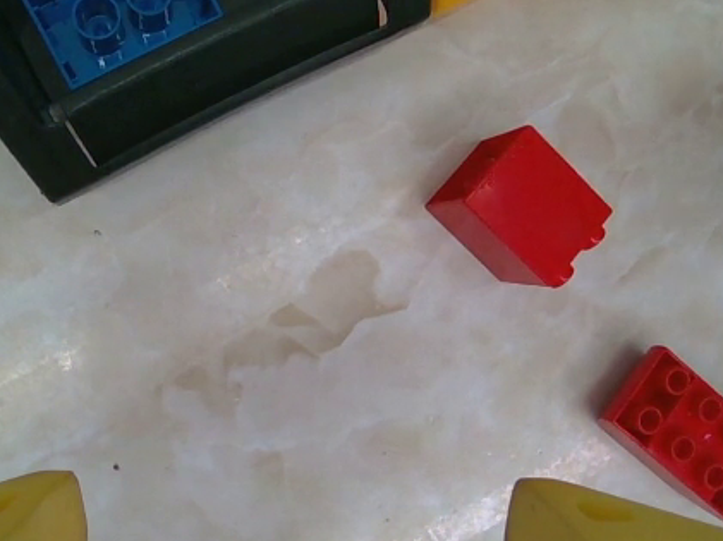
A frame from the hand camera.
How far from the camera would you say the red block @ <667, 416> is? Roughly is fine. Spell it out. Twenty-two centimetres
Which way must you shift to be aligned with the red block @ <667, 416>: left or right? Right
